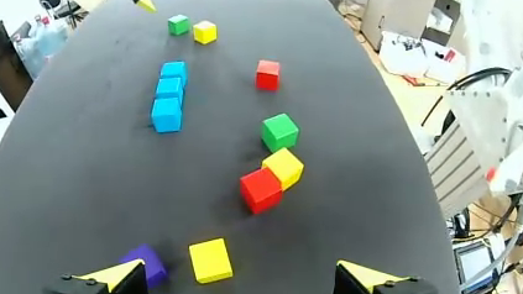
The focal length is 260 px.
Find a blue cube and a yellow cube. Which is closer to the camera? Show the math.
Blue cube: pixel (166, 114), depth: about 29.5 cm
Yellow cube: pixel (209, 256), depth: about 21.1 cm
Depths: 21.1 < 29.5
Closer to the camera: yellow cube
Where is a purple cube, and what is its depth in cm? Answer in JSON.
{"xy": [155, 269], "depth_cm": 20.3}
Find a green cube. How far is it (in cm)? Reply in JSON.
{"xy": [278, 132], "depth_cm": 28.1}
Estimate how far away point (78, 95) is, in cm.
36.5
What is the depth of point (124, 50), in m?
0.432
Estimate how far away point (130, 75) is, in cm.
38.6
